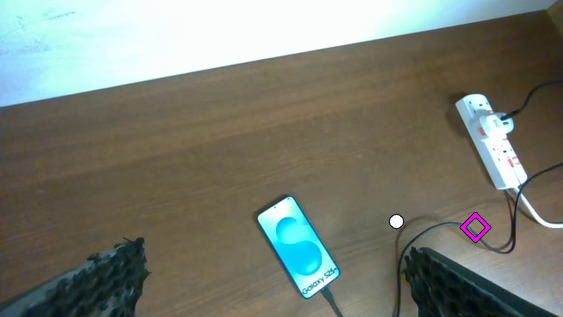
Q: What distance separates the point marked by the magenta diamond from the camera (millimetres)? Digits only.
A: 550
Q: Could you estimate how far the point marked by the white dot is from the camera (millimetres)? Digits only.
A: 528
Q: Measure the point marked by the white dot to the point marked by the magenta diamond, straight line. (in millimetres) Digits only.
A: 167
